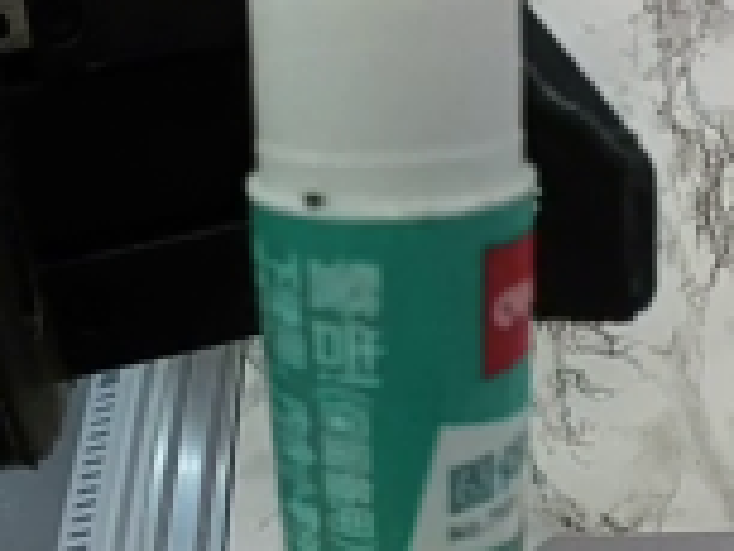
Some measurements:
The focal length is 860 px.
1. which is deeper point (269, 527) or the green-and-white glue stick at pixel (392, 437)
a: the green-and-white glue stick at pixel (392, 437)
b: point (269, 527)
b
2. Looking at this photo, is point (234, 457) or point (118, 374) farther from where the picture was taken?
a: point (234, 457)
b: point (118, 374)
b
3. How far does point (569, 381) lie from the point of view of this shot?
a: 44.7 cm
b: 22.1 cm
a
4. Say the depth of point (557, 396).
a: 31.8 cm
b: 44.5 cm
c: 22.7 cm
b
